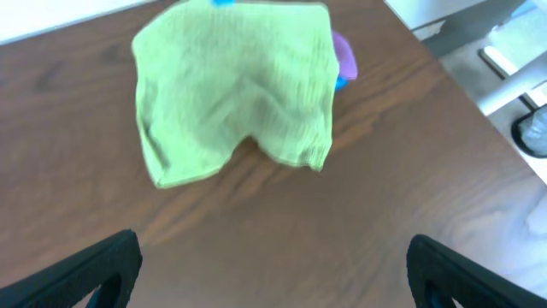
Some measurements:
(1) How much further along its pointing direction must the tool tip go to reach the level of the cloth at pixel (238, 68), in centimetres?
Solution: 26.8 cm
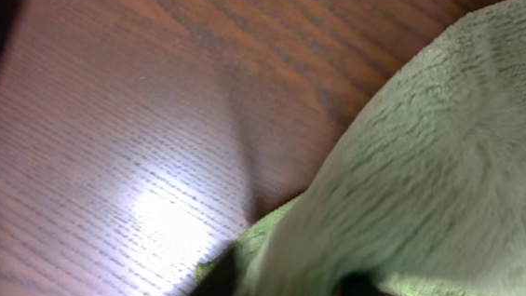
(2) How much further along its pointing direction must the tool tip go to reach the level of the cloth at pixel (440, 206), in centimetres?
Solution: 5.7 cm
